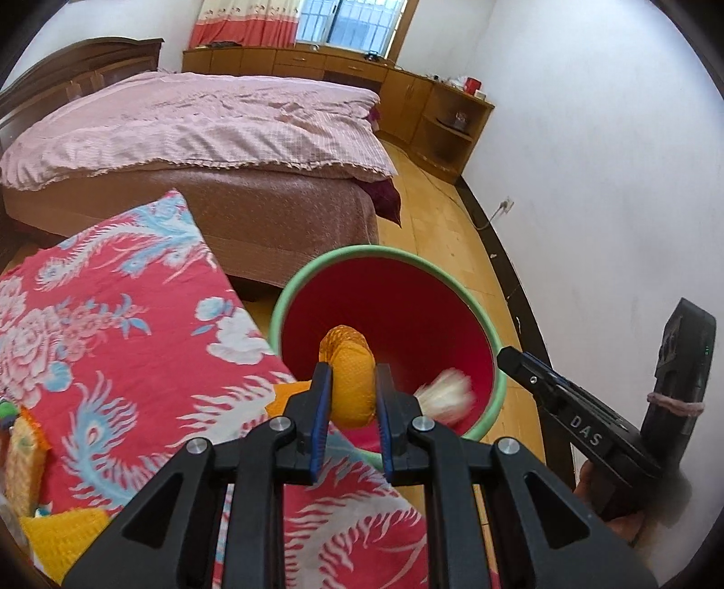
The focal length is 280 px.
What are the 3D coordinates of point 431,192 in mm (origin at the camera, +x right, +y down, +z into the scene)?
(527, -790, 1889)

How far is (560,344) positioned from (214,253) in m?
1.241

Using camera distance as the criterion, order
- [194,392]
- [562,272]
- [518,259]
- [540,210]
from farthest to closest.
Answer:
[518,259]
[540,210]
[562,272]
[194,392]

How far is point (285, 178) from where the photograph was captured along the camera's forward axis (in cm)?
57.3

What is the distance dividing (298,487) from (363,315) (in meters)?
0.274

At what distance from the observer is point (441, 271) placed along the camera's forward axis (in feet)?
1.082

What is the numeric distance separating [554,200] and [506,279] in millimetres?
489

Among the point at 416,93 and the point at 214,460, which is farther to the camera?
the point at 416,93

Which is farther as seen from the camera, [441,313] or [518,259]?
[518,259]

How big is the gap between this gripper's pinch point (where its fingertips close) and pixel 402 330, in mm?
285

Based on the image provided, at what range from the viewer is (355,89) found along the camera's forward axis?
4.980ft

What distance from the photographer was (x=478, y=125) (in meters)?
1.735

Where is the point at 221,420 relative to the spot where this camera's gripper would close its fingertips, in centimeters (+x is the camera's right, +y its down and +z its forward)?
(-8.7, 4.2, 2.0)

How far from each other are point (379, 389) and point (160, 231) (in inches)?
11.23

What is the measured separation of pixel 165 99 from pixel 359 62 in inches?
77.31

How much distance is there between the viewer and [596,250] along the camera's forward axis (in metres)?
0.762

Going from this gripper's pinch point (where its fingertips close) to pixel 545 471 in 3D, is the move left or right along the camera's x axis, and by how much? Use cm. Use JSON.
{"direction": "right", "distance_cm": 5.0}

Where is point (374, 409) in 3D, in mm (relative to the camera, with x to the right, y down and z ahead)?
(6, 46, 110)

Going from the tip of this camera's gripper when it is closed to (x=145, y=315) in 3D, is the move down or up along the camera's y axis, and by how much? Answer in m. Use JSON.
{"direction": "up", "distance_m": 0.023}

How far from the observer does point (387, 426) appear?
0.266ft

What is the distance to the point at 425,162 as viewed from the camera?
7.029ft

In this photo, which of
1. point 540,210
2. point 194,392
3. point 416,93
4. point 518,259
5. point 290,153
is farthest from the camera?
point 416,93

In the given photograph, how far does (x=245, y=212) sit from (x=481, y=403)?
1.995ft

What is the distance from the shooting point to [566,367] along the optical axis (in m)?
0.824

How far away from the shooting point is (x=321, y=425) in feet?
0.271

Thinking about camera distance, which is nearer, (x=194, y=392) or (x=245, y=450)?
(x=245, y=450)

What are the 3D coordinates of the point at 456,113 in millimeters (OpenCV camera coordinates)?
(831, -1591, 1888)
